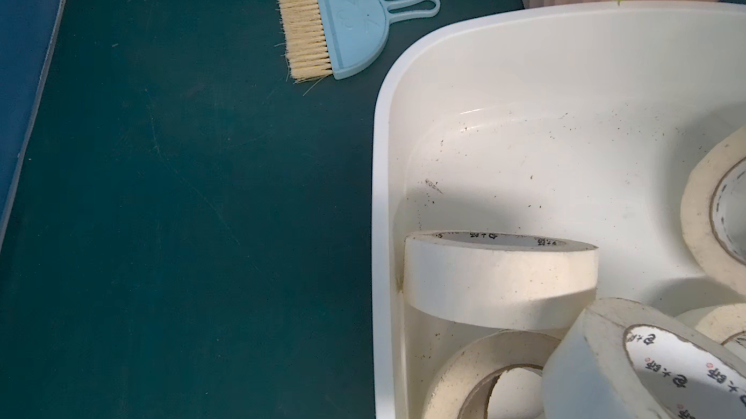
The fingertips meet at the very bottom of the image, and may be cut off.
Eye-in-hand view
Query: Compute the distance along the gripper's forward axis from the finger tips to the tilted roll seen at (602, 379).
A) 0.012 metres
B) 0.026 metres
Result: B
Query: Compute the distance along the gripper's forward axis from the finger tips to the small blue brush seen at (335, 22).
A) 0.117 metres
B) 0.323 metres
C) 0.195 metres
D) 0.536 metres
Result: B
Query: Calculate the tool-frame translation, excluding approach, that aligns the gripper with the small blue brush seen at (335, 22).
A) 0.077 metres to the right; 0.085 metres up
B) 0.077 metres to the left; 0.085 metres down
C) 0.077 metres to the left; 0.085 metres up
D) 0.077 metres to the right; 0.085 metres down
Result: C
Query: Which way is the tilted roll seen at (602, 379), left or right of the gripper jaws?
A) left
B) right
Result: B
